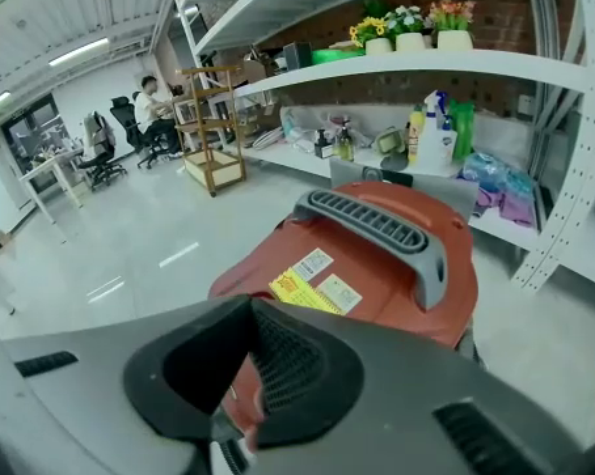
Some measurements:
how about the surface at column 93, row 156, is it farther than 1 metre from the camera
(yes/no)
yes
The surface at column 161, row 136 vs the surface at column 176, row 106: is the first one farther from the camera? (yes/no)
yes
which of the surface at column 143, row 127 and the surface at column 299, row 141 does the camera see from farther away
surface at column 143, row 127
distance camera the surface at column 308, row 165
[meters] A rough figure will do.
0.9
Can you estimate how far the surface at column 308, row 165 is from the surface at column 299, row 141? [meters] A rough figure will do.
0.2
